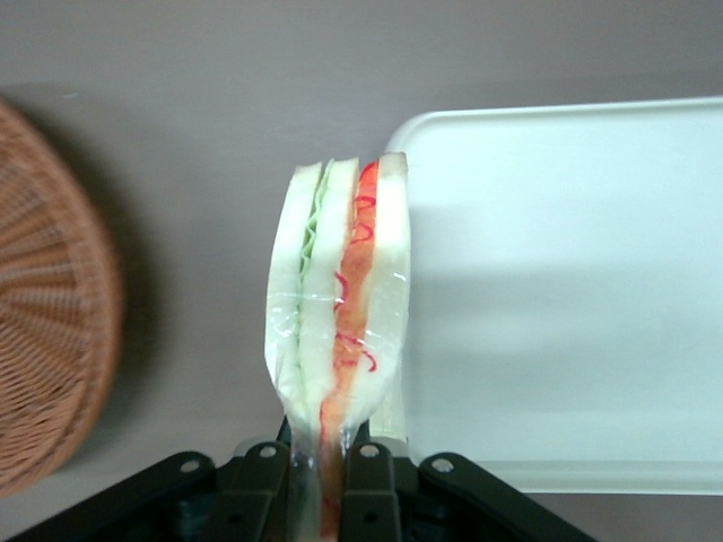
In camera coordinates, the woven reddish-brown basket at (46, 339) has a depth of 32.0 cm.
The z-distance from the camera to the sandwich at (339, 306) is 14.2 cm.
Measured from the camera, the spot at (53, 422) is 30.7 cm away.
Between the spot at (201, 396) and the spot at (311, 213), the one lying at greater depth is the spot at (201, 396).
